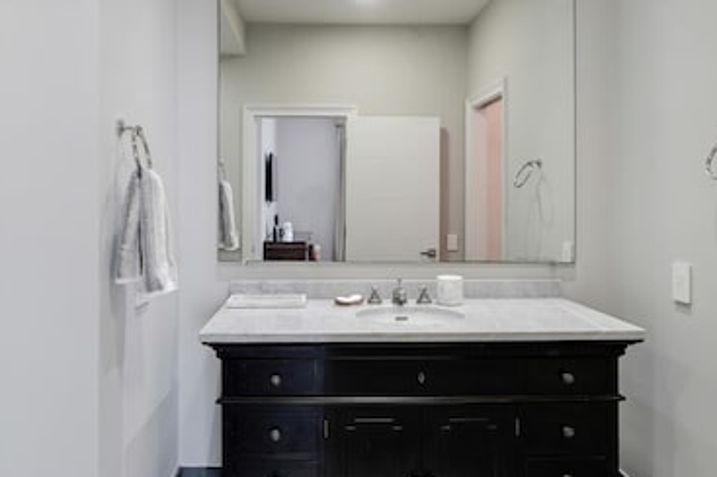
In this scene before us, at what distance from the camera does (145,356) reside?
190cm

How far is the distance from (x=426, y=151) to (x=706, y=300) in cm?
111

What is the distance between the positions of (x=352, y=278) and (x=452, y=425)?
0.77 meters

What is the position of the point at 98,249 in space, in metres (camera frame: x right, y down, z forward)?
(-0.70, 0.03, 1.46)

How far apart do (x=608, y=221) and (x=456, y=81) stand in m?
0.88

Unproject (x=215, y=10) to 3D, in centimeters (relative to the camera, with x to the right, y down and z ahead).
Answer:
(-61, -96, 226)

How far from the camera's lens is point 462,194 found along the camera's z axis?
2400 millimetres

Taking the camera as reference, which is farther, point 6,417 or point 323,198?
point 323,198

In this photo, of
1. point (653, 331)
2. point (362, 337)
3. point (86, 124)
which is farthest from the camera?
point (653, 331)

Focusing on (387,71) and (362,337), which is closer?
(362,337)

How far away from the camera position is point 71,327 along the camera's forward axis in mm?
1455

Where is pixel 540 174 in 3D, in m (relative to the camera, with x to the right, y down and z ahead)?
(0.76, -0.28, 2.40)

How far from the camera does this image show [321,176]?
2.33 m

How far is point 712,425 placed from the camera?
1915 millimetres

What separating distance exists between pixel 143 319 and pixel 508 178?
5.09 feet

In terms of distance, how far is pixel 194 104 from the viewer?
2.28 metres

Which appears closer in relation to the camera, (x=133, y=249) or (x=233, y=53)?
(x=133, y=249)

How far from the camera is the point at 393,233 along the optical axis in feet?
7.84

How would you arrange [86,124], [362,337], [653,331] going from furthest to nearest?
[653,331] → [362,337] → [86,124]

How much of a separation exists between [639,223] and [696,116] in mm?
484

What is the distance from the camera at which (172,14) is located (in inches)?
85.1

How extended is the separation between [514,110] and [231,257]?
53.0 inches

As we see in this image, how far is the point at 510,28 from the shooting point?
7.74 feet
